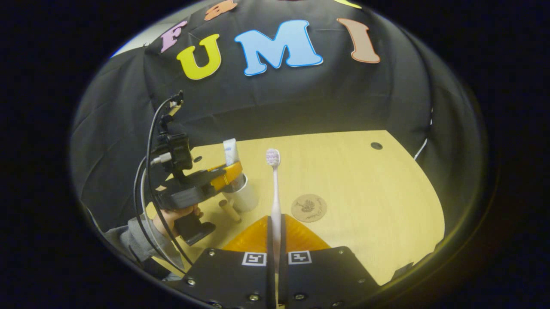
How far does the camera sit from the white cup at column 245, row 195? (in millimetres) -> 286
Give the range difference of point column 300, row 146 relative to the wooden desktop at column 365, row 184. (in millimetres) -> 246
If I'm looking through this camera, how far away is the round coaster at column 309, row 207? (in millimetres) -> 297
Which is nearest the camera out of point column 235, row 116 and point column 340, row 156? -> point column 340, row 156
